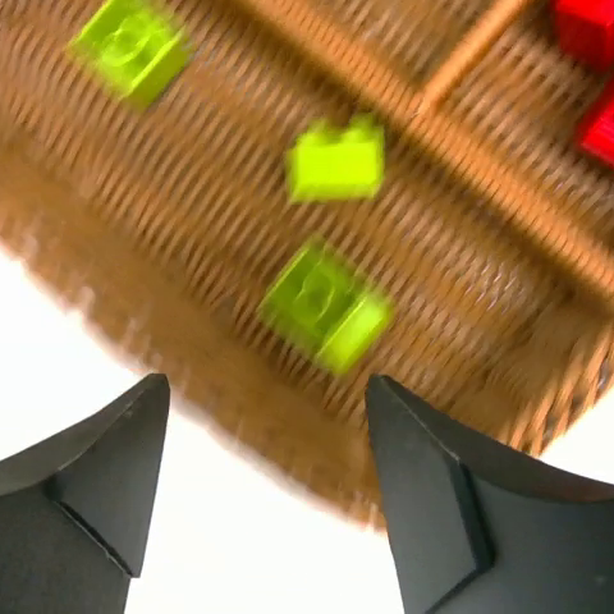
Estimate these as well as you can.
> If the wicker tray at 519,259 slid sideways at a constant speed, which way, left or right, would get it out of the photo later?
Left
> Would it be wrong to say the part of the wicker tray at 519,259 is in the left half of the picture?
Yes
